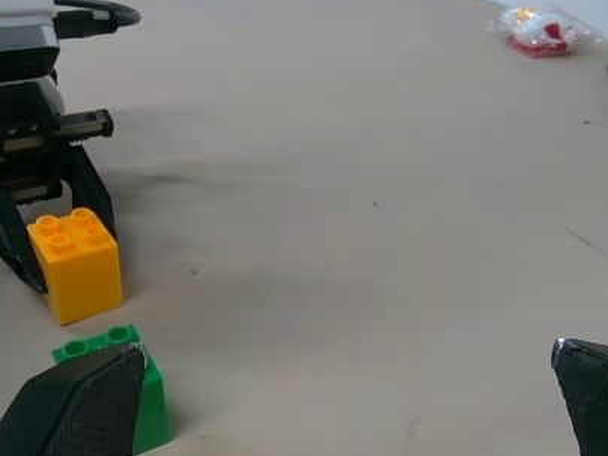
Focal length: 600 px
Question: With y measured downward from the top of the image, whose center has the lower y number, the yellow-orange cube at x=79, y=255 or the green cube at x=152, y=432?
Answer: the yellow-orange cube

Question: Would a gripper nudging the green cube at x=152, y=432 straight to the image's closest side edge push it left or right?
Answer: left

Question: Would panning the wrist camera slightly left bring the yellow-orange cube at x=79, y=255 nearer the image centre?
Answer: yes

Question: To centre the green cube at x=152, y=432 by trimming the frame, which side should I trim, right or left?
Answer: right

